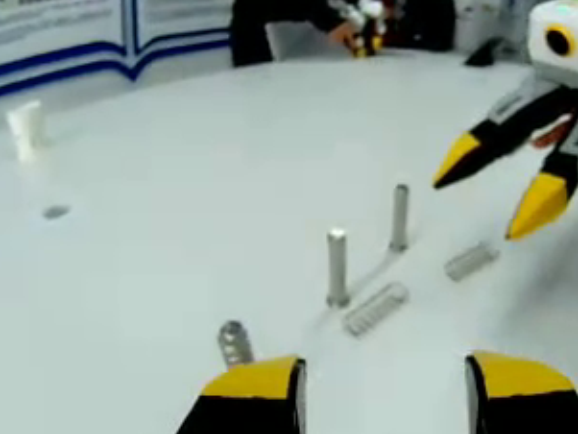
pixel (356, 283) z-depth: 30.2 cm
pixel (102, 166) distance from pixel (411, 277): 45.2 cm
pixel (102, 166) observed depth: 54.3 cm
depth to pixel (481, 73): 110.9 cm
